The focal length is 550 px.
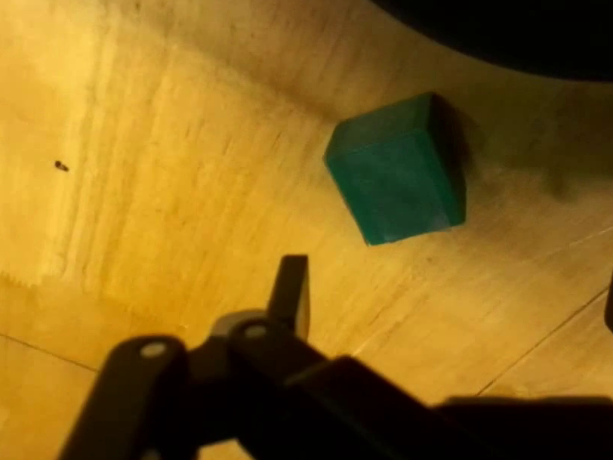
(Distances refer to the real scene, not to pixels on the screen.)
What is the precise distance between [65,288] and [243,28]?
0.605ft

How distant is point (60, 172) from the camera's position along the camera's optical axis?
26.1 centimetres

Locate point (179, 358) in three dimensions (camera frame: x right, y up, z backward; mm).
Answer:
(-24, -24, -106)

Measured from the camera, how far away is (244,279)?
0.275 meters

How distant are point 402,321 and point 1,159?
0.651 feet

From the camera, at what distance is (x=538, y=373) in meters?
0.267

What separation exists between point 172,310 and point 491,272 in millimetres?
167

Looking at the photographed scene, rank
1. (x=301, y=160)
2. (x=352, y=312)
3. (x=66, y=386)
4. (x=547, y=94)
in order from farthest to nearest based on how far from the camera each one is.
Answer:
(x=66, y=386)
(x=352, y=312)
(x=301, y=160)
(x=547, y=94)

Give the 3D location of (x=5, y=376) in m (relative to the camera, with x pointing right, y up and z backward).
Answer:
(-0.192, -0.095, -0.376)

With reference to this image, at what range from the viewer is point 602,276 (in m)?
0.226

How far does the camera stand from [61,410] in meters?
0.387

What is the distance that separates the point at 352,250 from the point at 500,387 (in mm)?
112

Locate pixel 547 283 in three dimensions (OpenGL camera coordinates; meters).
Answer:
(0.106, -0.024, -0.235)

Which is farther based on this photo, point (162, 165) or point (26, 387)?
point (26, 387)

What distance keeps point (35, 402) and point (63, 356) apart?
65mm

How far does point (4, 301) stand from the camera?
0.330 m

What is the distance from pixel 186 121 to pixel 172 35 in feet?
0.111

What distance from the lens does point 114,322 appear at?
31.9 cm

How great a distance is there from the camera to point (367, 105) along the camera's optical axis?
0.207 meters

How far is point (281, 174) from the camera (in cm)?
23.5

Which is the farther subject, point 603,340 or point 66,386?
point 66,386

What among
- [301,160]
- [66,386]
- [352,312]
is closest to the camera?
[301,160]

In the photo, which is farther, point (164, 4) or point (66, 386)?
point (66, 386)
